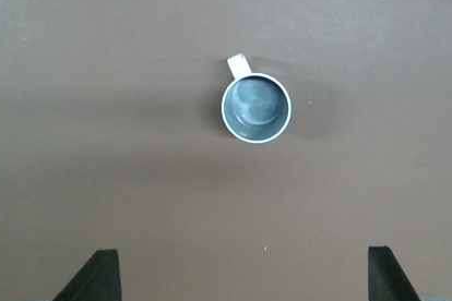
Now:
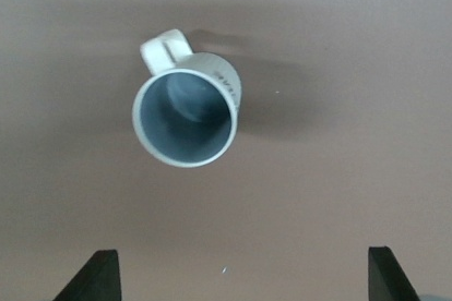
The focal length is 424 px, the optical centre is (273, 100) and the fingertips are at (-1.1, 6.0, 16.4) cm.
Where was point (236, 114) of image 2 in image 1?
[291, 107]
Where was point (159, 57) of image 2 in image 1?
[240, 65]
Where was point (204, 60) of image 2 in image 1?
[264, 73]
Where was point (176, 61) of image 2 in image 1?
[250, 70]
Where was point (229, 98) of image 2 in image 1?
[287, 93]
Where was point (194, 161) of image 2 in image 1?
[258, 139]
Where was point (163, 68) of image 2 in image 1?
[243, 73]
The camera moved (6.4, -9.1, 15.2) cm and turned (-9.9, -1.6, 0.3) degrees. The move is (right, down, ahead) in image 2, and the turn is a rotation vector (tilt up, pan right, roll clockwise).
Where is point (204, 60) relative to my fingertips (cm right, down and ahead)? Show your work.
In image 1: (264, 73)
Lens distortion: small
Corrected for the turn = (264, 73) rotated by (9.9, 1.6, -0.3) degrees = (275, -2)
Disparity in x = 275 - 204 = 71 px
Pixels from centre = 275 - 273 = 2 px
Depth = (focal length * move right - pixels from centre * move ahead) / disparity = (424 * 6.4 - 2 * 15.2) / 71 = (2713.6 - 30.4) / 71 = 2683.2 / 71 = 37.8 cm
Right of the camera = (x - centre x) * depth / focal length = (204 - 273) * 37.8 / 424 = -6.2 cm
Down from the camera = (y - centre y) * depth / focal length = (60 - 100) * 37.8 / 424 = -3.6 cm
Offset = (right, down, depth) - fingertips = (-6.2, -3.6, 37.8) - (-1.1, 6.0, 16.4) = (-5.1, -9.6, 21.4) cm
If I closed now, would that point be between the fingertips? no
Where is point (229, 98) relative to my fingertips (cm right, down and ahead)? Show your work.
In image 1: (287, 93)
Lens distortion: small
Corrected for the turn = (287, 93) rotated by (9.9, 1.6, -0.3) degrees = (299, 19)
Disparity in y = 19 - 98 = -79 px
Pixels from centre = 19 - 100 = -81 px
Depth = (focal length * move down - pixels from centre * move ahead) / disparity = (424 * (-9.1) - (-81) * 15.2) / (-79) = (-3858.4 - (-1231.2)) / (-79) = -2627.2 / (-79) = 33.3 cm
Right of the camera = (x - centre x) * depth / focal length = (229 - 273) * 33.3 / 424 = -3.5 cm
Down from the camera = (y - centre y) * depth / focal length = (98 - 100) * 33.3 / 424 = -0.2 cm
Offset = (right, down, depth) - fingertips = (-3.5, -0.2, 33.3) - (-1.1, 6.0, 16.4) = (-2.4, -6.2, 16.9) cm
If I closed now, would that point be between the fingertips? no
